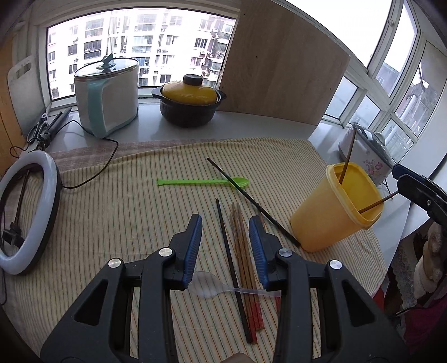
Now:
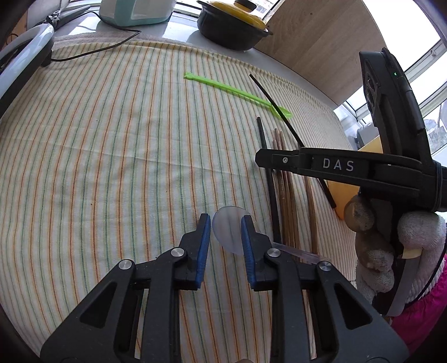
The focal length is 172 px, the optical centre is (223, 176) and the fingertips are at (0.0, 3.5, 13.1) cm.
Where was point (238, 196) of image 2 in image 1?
[203, 264]
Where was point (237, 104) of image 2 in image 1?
[199, 193]
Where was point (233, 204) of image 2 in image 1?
[200, 270]
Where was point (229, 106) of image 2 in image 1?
[192, 198]
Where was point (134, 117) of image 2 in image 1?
[133, 229]
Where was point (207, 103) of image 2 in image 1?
[176, 202]
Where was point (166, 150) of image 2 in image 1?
[156, 246]
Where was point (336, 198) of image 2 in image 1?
[300, 235]
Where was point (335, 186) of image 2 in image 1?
[299, 225]
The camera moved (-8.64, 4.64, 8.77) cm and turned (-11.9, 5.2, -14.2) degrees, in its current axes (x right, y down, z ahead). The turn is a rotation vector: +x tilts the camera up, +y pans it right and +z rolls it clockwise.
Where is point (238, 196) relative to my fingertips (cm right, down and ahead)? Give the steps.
In image 1: (203, 264)
Lens distortion: too large to triangulate
Depth by eye ≈ 15.0 cm
Right of the camera = (x − centre x) × depth / focal length = (238 − 223) × 15.0 / 172 = 1.3 cm
Down from the camera = (y − centre y) × depth / focal length = (196 − 176) × 15.0 / 172 = 1.7 cm
From the fingertips = (right, down, depth) − fingertips = (1.3, 1.7, 15.0) − (0.0, 3.5, 13.1) = (1.3, -1.8, 1.9) cm
Between the fingers? no
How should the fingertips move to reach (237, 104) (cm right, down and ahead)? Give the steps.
In image 1: (199, 193)
Lens distortion: small
With the camera's turn undone = (199, 193) rotated by (11.9, -5.2, 14.2) degrees = (184, 149)
Parallax in x = 184 − 237 = -53 px
Pixels from centre = 184 − 223 = -39 px
Depth = (focal length × move right − pixels from centre × move ahead) / parallax = (172 × (-8.64) − (-39) × 8.77) / (-53) = (-1486.08 − (-342.03)) / (-53) = -1144.05 / (-53) = 21.6 cm
Right of the camera ≈ 1.9 cm
Down from the camera ≈ -9.7 cm
From the fingertips = (right, down, depth) − fingertips = (1.9, -9.7, 21.6) − (0.0, 3.5, 13.1) = (1.9, -13.2, 8.5) cm
Between the fingers? no
